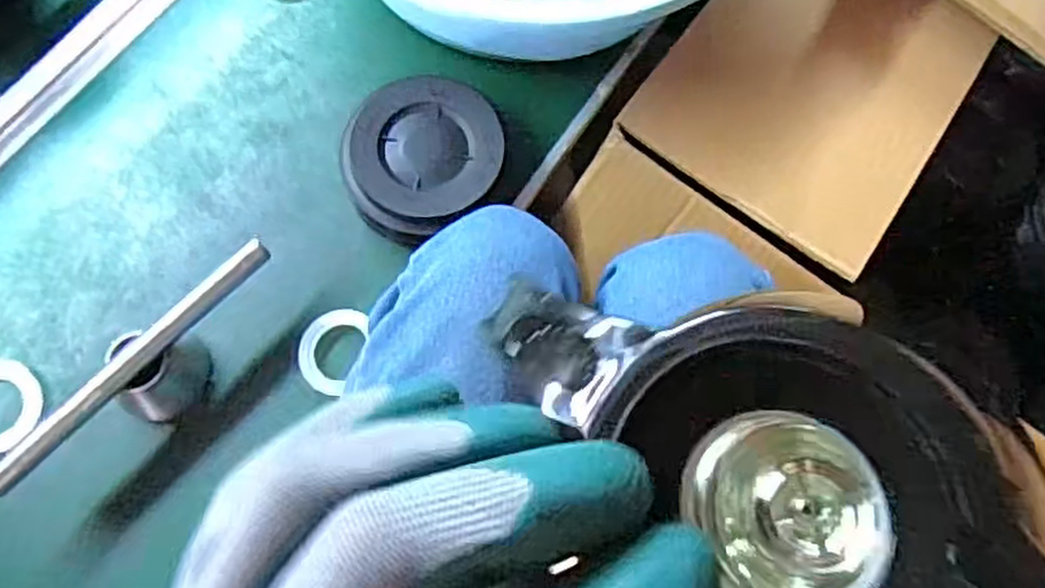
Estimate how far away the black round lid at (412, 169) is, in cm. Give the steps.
Endpoints: (417, 75), (417, 244)
Actual size ≈ 12.3 cm
Size in pixels = 244 - 75 = 169 px
Focal length ≈ 760 px
Depth = focal length * actual size / size in pixels = 760 * 12.3 / 169 = 55.3 cm
